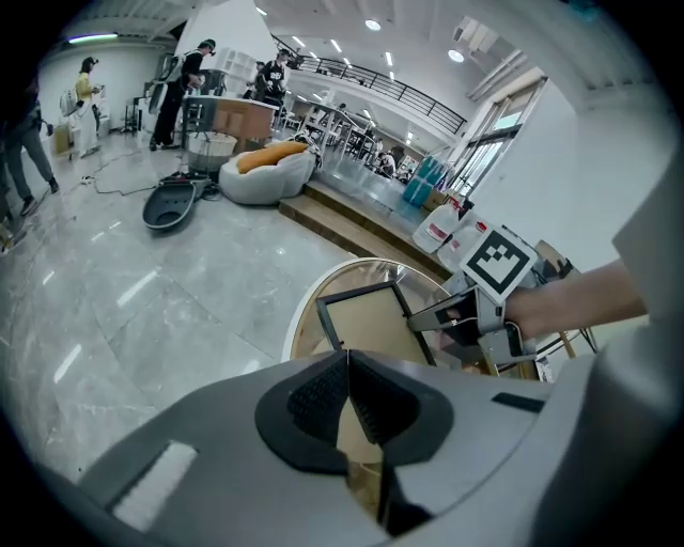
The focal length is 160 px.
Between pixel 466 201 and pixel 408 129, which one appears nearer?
pixel 466 201

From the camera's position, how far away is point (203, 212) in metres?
0.84

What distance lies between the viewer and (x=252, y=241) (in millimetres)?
876

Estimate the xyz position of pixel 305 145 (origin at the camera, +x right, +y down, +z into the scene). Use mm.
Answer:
(-300, -954, 1034)

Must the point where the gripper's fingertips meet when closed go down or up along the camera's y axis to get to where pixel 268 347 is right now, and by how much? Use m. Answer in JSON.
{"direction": "down", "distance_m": 0.242}

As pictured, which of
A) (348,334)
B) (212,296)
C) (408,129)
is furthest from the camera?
(408,129)

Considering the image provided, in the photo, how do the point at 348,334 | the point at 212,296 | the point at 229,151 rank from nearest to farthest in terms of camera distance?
the point at 348,334, the point at 212,296, the point at 229,151

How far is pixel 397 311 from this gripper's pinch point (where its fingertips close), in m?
0.16

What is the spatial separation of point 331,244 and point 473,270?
1.08 meters

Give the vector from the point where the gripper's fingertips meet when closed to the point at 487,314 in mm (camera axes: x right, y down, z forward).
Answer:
(165, 0, 43)

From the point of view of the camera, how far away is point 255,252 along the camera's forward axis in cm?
83.5

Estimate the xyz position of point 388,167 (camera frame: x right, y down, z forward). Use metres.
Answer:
(1.207, -2.836, 3.899)

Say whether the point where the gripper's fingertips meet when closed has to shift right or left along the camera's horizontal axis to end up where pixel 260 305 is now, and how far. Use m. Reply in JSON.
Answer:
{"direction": "left", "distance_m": 0.375}

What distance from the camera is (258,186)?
955mm

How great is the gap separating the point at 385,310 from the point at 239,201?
1.27 m

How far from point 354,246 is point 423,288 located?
753 mm

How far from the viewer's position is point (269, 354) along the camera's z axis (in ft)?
1.75

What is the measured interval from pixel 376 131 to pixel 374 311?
786.8 centimetres

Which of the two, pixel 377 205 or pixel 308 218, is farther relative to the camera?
pixel 377 205

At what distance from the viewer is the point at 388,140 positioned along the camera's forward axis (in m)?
5.48

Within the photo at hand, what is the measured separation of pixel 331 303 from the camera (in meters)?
0.21

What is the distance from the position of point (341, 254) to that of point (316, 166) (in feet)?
2.86

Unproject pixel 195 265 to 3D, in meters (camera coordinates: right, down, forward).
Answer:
(-0.714, -0.024, 0.609)

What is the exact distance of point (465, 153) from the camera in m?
3.67

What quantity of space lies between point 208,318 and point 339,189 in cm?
157.9

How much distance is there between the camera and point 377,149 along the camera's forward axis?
4531 millimetres
